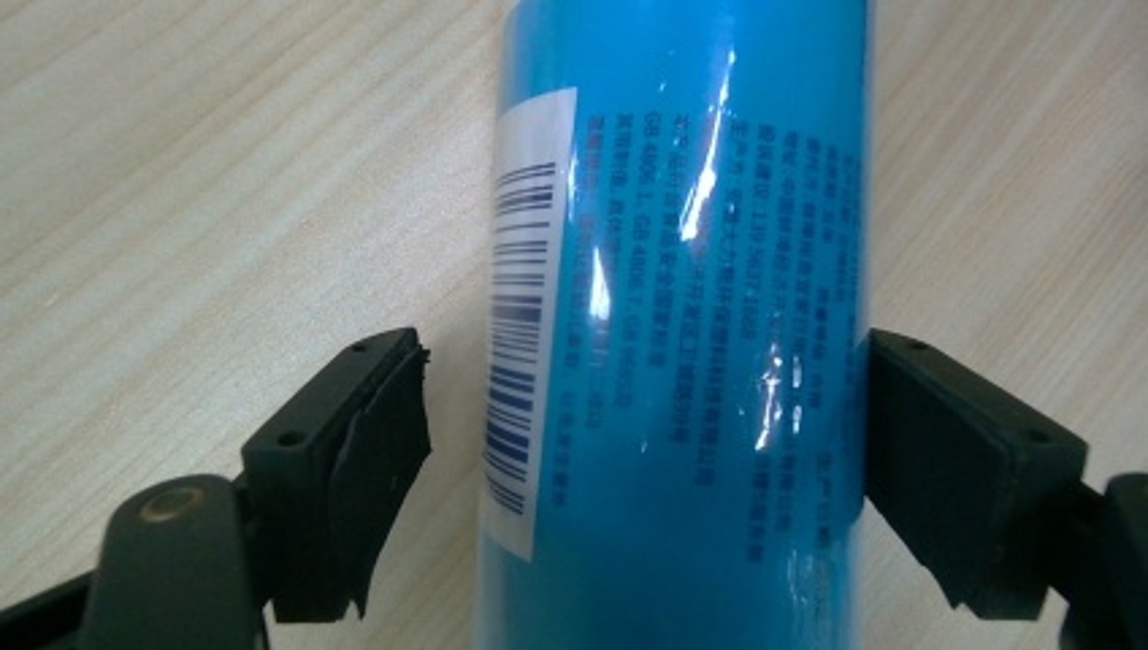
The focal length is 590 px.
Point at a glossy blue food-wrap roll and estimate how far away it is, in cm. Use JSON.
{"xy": [675, 399], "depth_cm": 6.0}
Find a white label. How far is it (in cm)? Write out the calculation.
Pixel: (537, 125)
Opposite edges: (498, 543), (539, 95)
Size in pixels = sqrt((539 - 498)**2 + (543 - 95)**2) = 450 px
True size ~ 5.2 cm
Distance = focal length * true size / size in pixels = 590 * 5.2 / 450 = 6.8 cm
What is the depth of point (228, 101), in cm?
11.7
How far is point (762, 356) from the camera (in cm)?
6.1
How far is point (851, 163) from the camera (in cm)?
6.6
